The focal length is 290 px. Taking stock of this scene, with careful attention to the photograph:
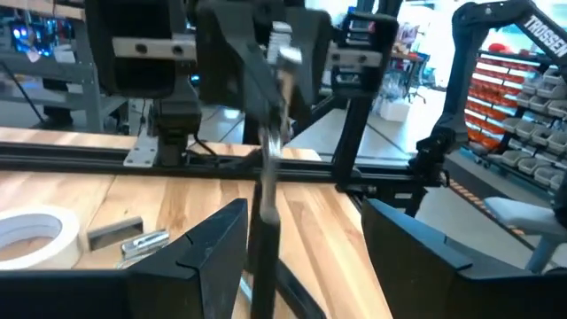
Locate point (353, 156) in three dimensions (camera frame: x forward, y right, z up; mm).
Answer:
(623, 148, 13)

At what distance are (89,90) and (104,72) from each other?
6.363 ft

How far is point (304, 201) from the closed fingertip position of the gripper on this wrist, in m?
0.457

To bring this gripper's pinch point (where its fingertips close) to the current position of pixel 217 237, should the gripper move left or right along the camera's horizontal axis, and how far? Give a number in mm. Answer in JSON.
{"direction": "left", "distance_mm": 27}

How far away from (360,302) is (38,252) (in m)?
0.380

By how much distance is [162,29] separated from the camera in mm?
167

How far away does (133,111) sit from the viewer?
2.486 meters

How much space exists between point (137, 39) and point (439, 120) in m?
0.696

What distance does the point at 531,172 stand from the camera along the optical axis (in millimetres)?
2658

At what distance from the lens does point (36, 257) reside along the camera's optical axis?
30.3 centimetres

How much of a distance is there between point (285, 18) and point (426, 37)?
5.134 m

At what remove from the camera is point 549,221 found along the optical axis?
67.6 centimetres

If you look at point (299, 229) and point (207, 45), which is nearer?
point (207, 45)

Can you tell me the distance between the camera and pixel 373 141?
11.316 ft

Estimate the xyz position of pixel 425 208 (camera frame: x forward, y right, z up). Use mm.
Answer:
(2211, 1082, -359)

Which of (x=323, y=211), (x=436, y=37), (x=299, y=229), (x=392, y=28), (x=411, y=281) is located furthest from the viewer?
(x=436, y=37)

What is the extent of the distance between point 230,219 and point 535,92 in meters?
3.770

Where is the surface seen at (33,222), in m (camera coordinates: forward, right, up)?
(0.362, -0.322, -0.077)

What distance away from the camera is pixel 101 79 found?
0.164 meters

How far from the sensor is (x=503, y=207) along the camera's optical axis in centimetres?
70.2

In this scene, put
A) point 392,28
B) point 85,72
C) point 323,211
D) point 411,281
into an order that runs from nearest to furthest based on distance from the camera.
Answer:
point 411,281 < point 392,28 < point 323,211 < point 85,72

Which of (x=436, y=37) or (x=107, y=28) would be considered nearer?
(x=107, y=28)

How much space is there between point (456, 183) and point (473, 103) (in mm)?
1488

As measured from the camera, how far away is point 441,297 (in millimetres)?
64

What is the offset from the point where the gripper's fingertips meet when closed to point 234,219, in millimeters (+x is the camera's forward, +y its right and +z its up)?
(-28, -25, 3)

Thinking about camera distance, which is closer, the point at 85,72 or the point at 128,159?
the point at 128,159

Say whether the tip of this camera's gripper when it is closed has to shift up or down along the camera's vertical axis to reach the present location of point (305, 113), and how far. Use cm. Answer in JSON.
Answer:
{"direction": "up", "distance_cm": 4.0}
